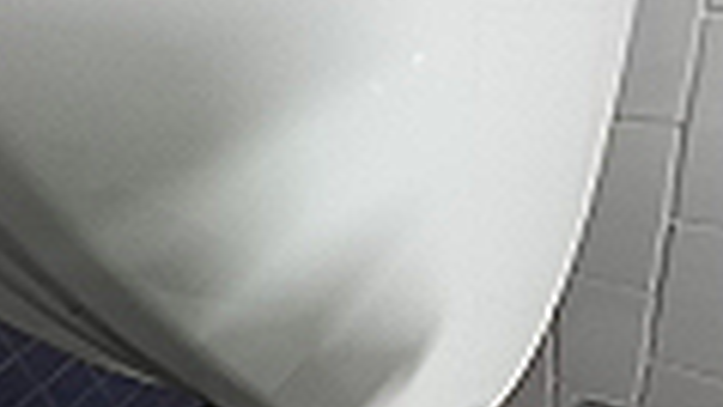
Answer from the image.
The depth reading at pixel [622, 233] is 46.3 centimetres.
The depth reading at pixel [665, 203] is 43.0 centimetres.
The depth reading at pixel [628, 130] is 41.6 centimetres.
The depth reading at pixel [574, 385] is 58.9 centimetres.
